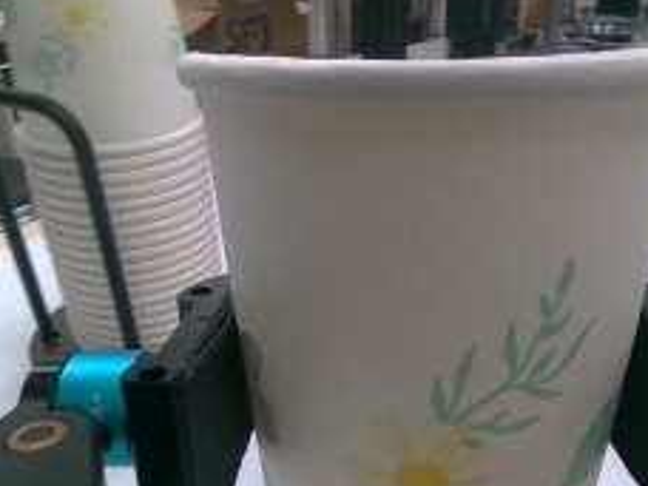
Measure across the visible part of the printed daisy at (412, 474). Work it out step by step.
Actual size ≈ 1.7 cm
Endpoints: (348, 474), (481, 474)
Size in the image = 481 - 348 = 133 px
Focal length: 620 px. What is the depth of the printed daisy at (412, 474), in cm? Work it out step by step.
Depth = focal length · actual size / size in the image = 620 · 1.7 / 133 = 7.9 cm
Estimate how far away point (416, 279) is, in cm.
6.3
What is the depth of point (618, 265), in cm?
6.9
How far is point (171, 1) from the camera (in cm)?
22.7
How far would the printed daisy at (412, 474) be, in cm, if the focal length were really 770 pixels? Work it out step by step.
Depth = focal length · actual size / size in the image = 770 · 1.7 / 133 = 9.8 cm
